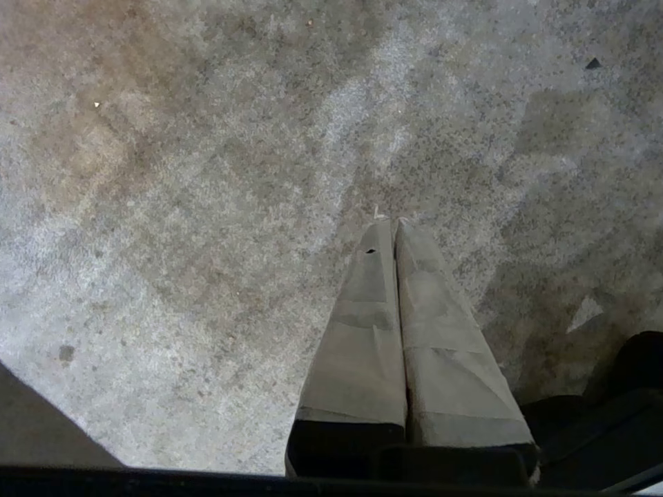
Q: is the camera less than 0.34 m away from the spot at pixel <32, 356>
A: No
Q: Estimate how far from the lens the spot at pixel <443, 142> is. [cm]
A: 46.9 cm
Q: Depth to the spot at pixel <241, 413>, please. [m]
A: 0.551 m
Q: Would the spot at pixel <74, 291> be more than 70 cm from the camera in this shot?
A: No
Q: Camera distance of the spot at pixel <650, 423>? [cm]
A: 29.7 cm
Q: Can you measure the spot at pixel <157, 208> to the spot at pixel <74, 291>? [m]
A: 0.147 m
